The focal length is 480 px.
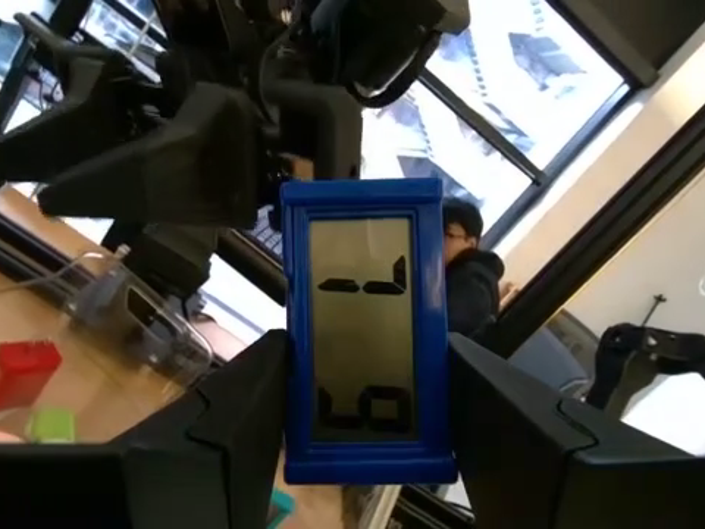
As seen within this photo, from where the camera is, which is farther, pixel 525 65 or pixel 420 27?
pixel 525 65

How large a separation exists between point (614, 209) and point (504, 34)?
3.013 meters

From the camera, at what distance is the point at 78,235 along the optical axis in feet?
2.125

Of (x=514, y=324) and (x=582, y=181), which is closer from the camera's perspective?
(x=514, y=324)

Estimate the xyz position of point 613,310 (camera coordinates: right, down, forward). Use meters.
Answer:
(1.756, 0.314, 3.337)

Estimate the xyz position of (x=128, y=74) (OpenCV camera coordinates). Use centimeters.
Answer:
(-11.3, -9.6, 23.2)

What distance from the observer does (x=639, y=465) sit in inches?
1.94

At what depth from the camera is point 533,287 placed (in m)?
0.540

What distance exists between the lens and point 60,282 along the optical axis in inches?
20.81

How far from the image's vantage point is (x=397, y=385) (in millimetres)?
95

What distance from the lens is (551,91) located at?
323.9 centimetres

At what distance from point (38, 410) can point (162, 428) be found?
442 millimetres

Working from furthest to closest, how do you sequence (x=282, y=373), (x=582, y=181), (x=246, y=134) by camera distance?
(x=582, y=181)
(x=246, y=134)
(x=282, y=373)

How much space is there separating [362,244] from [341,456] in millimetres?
42

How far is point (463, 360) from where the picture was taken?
91mm

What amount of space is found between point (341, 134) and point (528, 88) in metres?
3.440

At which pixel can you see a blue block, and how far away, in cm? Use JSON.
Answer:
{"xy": [364, 346], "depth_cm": 9.6}

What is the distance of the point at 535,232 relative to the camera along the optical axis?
3252mm
